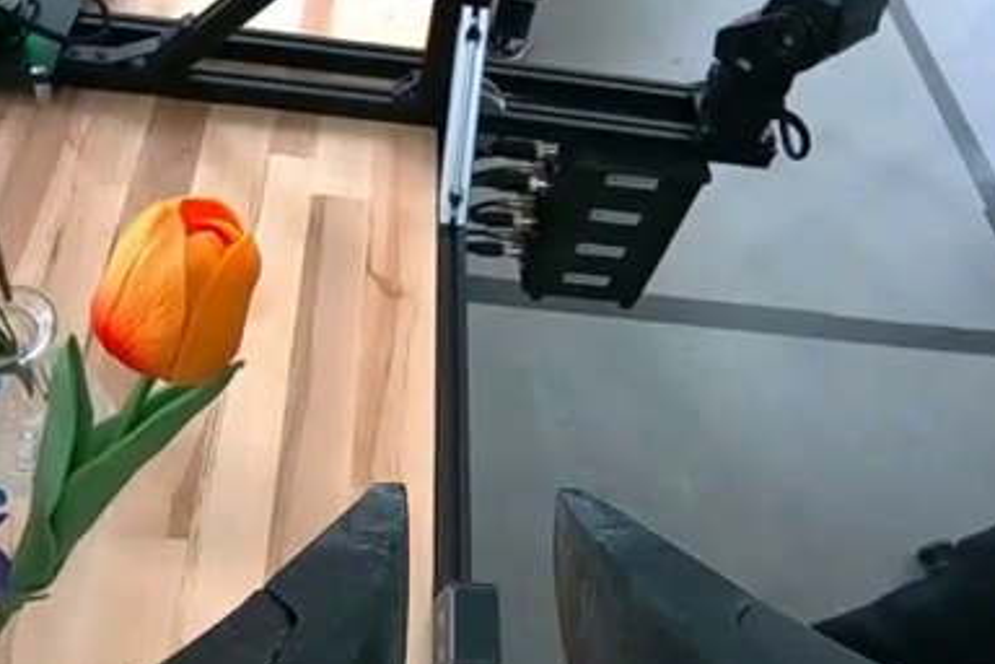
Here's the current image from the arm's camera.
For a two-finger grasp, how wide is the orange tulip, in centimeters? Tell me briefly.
Around 3.1 centimeters across.
